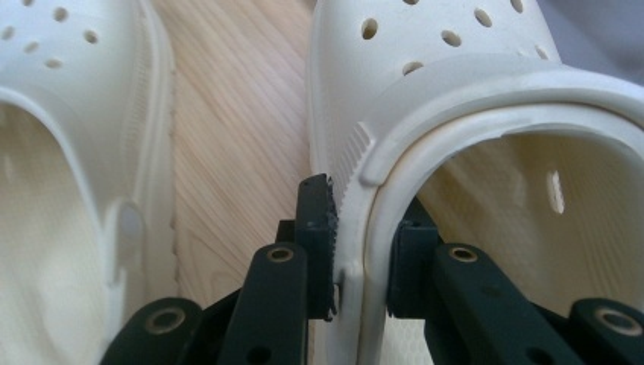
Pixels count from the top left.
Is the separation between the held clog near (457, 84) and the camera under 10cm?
Yes.

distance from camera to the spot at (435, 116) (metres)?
Around 0.072m.

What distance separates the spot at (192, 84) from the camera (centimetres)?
Around 23.2cm.

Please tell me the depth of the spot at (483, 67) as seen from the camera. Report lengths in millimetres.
Around 74mm.

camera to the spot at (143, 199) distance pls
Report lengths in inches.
Around 7.0in.

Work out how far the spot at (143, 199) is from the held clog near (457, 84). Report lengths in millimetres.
Around 168mm.

